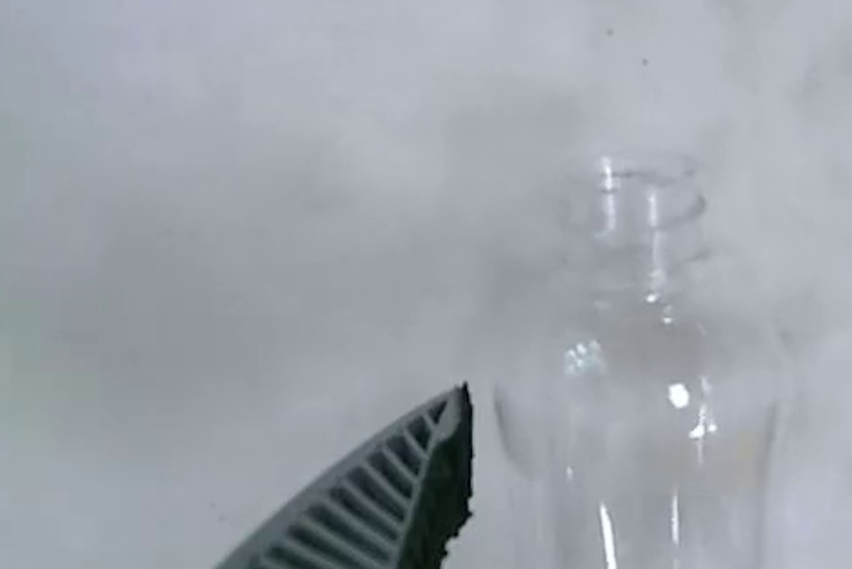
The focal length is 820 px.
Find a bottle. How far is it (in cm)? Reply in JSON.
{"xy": [640, 399], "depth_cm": 13.6}
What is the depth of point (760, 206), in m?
0.131
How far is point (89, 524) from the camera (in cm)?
15.1
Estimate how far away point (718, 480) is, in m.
0.143
